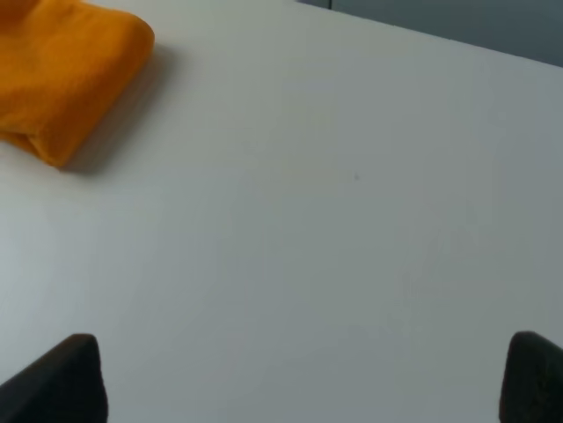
Input: For this image, is the camera closer to the spot at pixel 10,74 or not, when compared with the spot at pixel 12,331?
Output: No.
Input: Seen from the camera, which is farther off, the spot at pixel 260,53 or the spot at pixel 471,360?
Output: spot at pixel 260,53
Input: The spot at pixel 279,360 vs the spot at pixel 421,97: is the first one farther from the camera?
Output: No.
Input: From where this photo was taken, how far away is the spot at pixel 356,174 in cm? A rough figure will do. Just the number.
Output: 49
Input: What distance is there between the spot at pixel 10,74 and the spot at pixel 12,331 in cm? A rough figure will do. Just the number.
Output: 23
Input: How long would a straight line from the spot at pixel 260,53 to the spot at pixel 279,360 be in cm? A rough figure will do. Just the number.
Output: 31
